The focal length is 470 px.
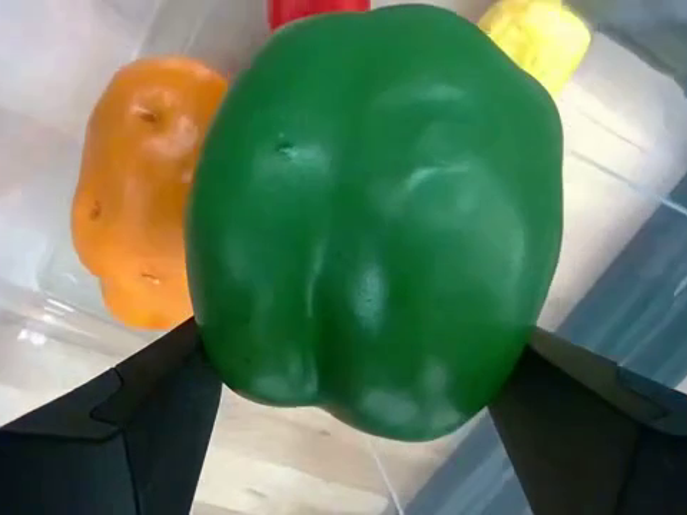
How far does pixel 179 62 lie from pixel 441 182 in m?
0.111

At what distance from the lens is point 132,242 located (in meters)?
0.140

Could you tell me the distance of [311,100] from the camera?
71 millimetres

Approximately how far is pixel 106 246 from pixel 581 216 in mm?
214

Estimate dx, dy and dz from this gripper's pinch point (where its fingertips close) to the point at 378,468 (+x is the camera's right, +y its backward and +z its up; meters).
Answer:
(0.017, -0.176, -0.110)

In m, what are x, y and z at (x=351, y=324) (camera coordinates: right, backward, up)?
(0.001, -0.073, -0.010)

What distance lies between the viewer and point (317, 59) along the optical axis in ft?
0.237

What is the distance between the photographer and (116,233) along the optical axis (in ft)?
0.457

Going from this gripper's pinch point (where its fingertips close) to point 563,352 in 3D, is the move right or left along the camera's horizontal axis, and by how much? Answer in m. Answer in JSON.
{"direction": "right", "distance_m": 0.034}

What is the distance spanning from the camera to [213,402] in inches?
3.70

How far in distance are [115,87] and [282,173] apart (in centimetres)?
9.7

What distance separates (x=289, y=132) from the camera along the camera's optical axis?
0.070m

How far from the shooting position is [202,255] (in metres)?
0.076

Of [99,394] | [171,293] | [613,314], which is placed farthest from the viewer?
[613,314]

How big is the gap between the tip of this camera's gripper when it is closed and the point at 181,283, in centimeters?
7.1

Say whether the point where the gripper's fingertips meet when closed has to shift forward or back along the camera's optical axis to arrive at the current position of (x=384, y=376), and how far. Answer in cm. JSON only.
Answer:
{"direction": "back", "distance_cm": 3.5}

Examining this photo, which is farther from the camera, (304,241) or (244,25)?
(244,25)

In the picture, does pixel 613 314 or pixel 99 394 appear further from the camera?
pixel 613 314

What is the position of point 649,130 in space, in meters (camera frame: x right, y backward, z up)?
(0.141, -0.222, 0.059)

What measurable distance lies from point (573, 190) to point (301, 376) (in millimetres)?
197

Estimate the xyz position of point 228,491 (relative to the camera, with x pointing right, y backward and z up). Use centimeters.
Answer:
(-6.8, -27.3, -13.9)

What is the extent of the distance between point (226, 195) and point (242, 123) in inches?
0.45

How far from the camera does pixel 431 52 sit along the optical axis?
71mm

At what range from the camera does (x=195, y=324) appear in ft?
0.304

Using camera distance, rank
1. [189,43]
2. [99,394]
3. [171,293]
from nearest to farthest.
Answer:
[99,394]
[171,293]
[189,43]

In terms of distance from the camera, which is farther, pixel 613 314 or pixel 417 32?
pixel 613 314
